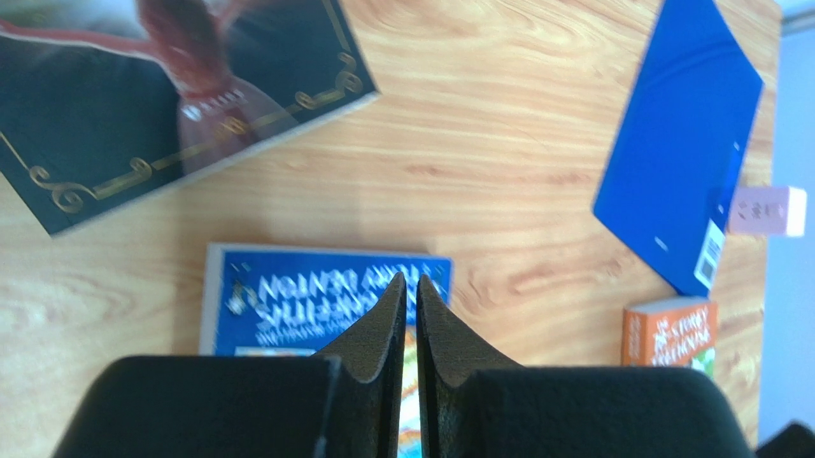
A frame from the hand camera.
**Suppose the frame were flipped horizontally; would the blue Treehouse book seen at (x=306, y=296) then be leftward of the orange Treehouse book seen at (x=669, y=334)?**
No.

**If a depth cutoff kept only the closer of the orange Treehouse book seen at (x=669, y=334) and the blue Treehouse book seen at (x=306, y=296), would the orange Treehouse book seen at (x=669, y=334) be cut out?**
Yes.

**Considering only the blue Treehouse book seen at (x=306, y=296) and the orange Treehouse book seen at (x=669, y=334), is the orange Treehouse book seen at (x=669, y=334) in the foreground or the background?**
The background.

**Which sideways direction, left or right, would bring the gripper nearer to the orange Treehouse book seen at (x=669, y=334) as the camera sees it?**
Right.

